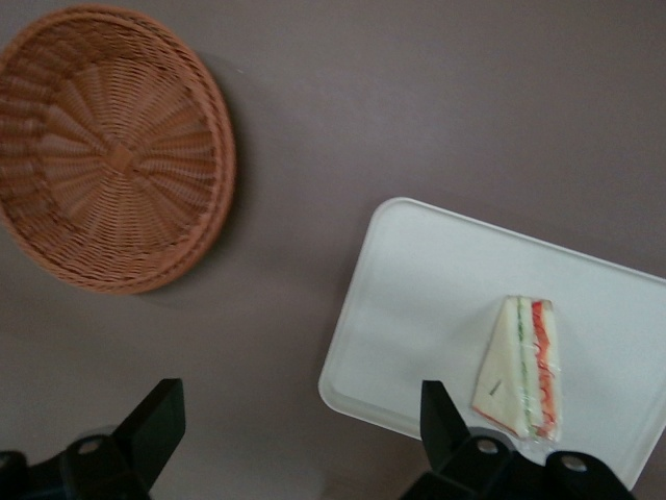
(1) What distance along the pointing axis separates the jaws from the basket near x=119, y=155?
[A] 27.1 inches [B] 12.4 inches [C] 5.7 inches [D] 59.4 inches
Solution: B
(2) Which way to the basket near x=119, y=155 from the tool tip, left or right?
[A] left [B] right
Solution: A
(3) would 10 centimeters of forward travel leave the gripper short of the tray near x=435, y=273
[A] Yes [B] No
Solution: A
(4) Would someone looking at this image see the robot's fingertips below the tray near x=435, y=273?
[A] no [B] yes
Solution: B
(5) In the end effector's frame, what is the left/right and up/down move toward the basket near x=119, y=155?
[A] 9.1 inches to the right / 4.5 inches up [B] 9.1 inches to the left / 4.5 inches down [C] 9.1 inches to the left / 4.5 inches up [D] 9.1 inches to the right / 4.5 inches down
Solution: C
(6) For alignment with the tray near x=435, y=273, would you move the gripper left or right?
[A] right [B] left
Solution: A
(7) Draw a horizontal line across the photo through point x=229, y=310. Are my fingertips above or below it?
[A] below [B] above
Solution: A
